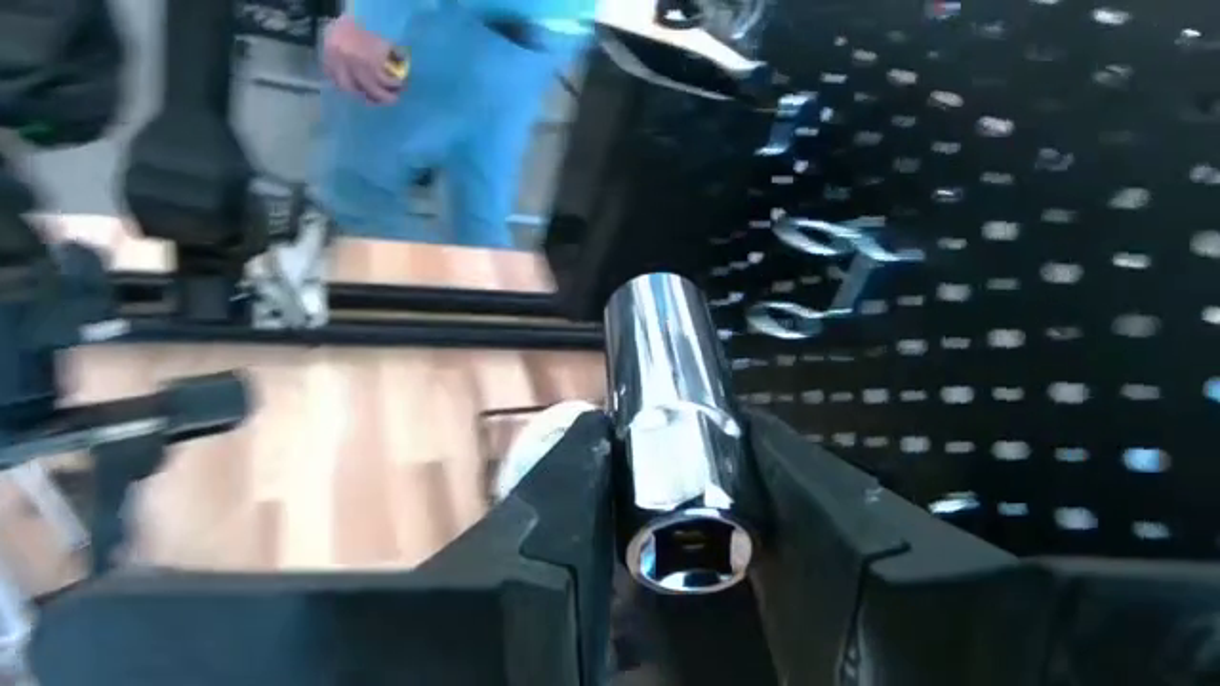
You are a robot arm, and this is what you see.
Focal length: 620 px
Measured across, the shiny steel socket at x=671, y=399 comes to 2 cm.
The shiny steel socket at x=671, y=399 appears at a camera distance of 9 cm.
